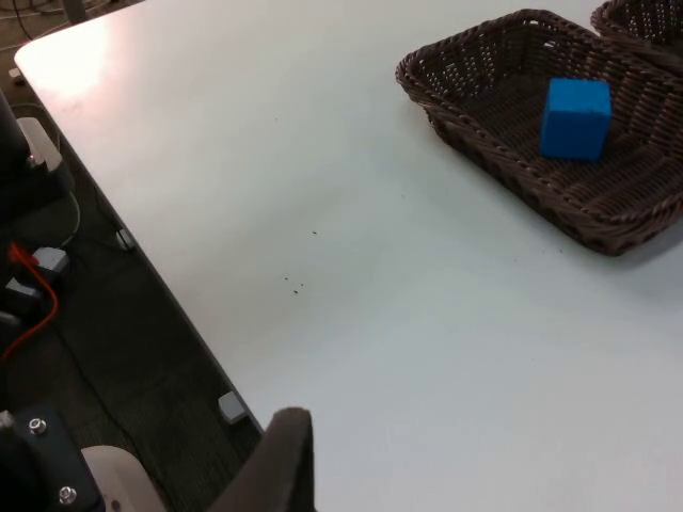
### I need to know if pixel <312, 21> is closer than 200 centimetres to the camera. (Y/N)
Y

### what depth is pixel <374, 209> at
58.3 centimetres

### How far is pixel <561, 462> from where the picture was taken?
41.2 centimetres

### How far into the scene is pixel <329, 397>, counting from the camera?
45.7 centimetres

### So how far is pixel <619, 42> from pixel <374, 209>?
28.0 centimetres

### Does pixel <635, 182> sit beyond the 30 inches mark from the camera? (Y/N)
N

